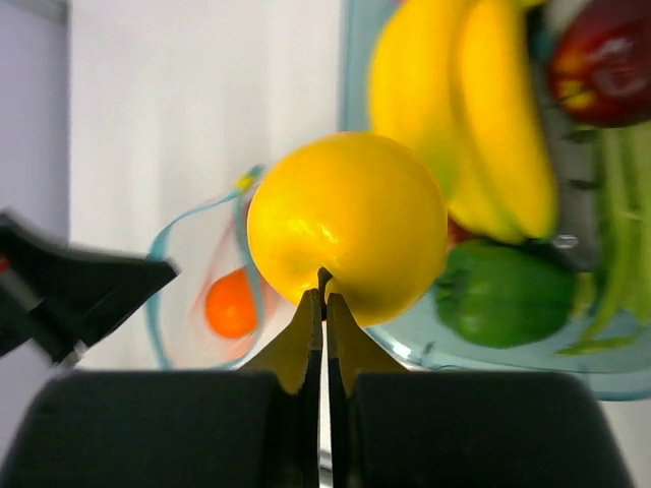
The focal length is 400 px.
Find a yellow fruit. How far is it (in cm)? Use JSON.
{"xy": [351, 205], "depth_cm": 14.1}
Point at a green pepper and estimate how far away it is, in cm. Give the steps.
Position in the image: (505, 297)
Opposite edges: (490, 347), (517, 249)
Size in pixels = √((517 − 490)² + (347 − 249)²) = 102 px
True size ≈ 6.9 cm
Distance from the camera = focal length × true size ÷ size in pixels = 400 × 6.9 ÷ 102 = 27.1 cm
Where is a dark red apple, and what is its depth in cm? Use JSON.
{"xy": [600, 66], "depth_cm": 21.8}
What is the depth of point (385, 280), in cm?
14.6
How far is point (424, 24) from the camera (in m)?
0.229
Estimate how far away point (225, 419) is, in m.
0.031
